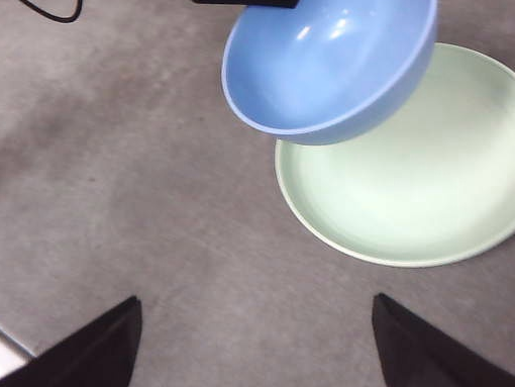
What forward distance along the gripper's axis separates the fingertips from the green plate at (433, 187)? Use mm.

221 mm.

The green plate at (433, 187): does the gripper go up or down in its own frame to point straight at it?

Down.

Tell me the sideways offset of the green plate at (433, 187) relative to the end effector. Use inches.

5.3 in to the right.

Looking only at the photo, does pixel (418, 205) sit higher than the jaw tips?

Yes.

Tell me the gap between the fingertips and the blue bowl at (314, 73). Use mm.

249 mm.

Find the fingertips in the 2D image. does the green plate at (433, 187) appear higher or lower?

Higher.

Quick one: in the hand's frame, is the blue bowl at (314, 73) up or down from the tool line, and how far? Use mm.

38 mm up.

